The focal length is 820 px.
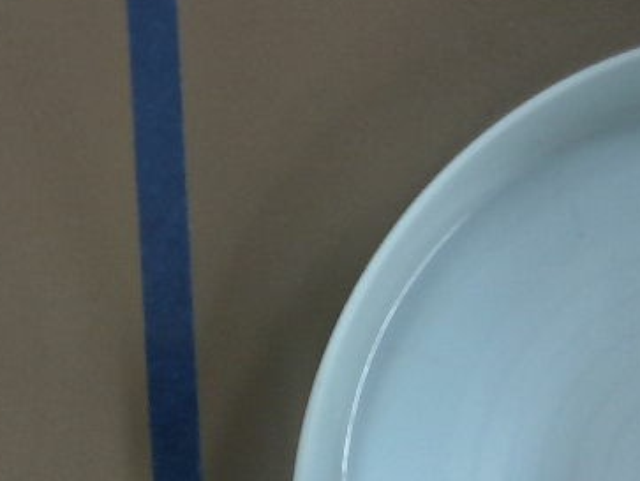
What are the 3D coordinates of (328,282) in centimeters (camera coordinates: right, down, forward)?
(0.2, 0.9, 17.1)

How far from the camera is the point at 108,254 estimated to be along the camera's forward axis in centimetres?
16.1

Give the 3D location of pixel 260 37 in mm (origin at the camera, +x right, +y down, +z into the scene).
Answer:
(-12, -41, 168)

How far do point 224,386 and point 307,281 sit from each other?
2.8cm

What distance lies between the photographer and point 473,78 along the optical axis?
0.177m

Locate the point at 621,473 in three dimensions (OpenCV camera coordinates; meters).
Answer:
(0.065, 0.050, 0.179)

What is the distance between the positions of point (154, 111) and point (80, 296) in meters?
0.041

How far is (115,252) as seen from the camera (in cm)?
16.2

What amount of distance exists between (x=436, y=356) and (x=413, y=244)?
2.4 centimetres

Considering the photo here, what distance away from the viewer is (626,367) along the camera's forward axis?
0.585 ft

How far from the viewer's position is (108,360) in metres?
0.161

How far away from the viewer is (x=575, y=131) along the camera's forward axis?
16.9 cm

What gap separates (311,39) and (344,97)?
1.4cm

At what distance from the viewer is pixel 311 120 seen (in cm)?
17.0

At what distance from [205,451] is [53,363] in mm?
36

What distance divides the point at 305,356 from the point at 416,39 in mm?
70

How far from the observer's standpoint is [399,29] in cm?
17.4

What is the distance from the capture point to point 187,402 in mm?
165
